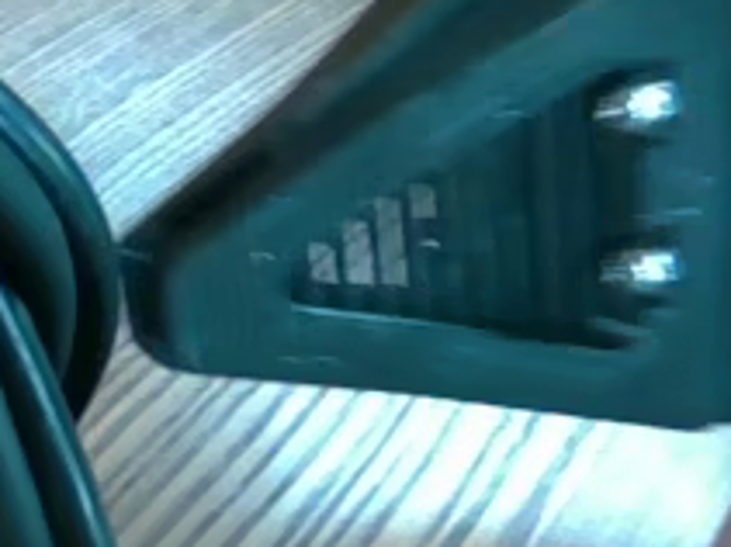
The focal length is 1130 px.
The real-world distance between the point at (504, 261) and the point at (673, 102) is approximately 27mm.
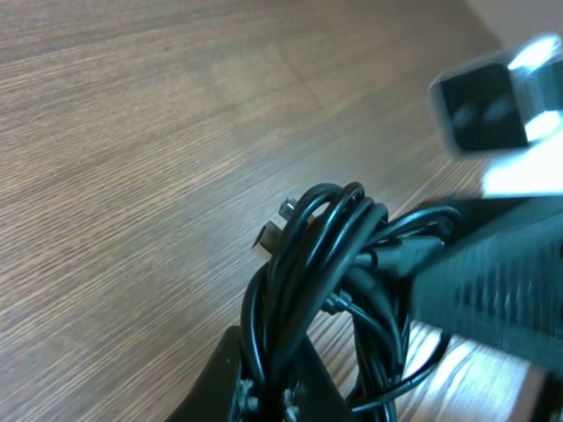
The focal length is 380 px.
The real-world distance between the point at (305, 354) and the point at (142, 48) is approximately 327mm.
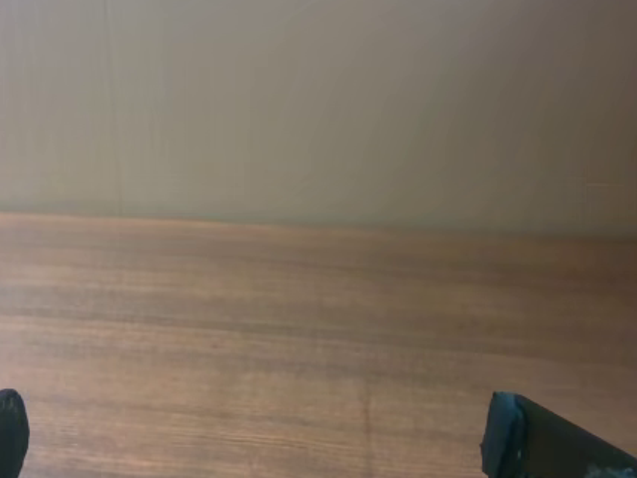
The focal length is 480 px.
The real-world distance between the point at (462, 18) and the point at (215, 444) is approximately 492mm.
